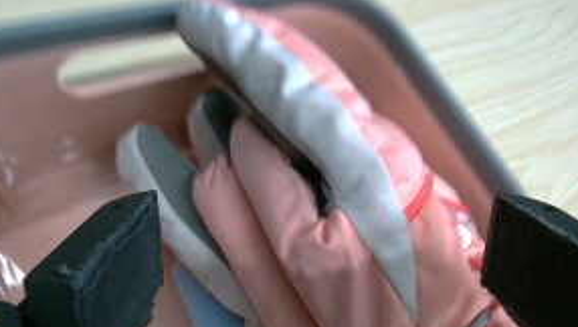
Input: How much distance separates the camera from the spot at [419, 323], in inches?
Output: About 5.0 inches from the camera.
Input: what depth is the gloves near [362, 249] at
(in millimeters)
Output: It's 116 millimeters away.
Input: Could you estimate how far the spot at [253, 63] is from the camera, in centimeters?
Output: Depth: 12.9 centimeters.
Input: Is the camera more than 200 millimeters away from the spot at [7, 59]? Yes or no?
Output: No
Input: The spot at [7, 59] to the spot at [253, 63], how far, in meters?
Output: Best guess: 0.086 meters.
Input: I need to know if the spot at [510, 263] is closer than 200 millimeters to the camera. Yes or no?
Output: Yes
